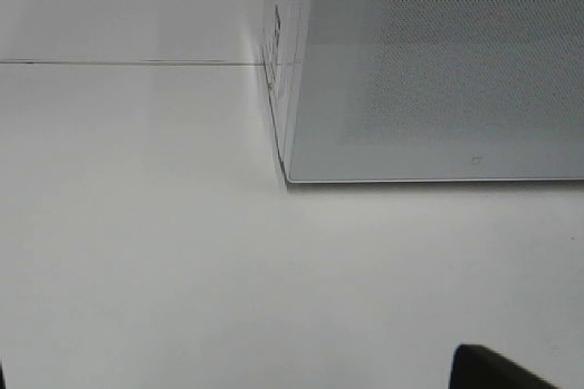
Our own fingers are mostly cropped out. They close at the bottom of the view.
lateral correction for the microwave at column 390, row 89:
Right.
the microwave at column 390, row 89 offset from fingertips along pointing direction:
36 cm.
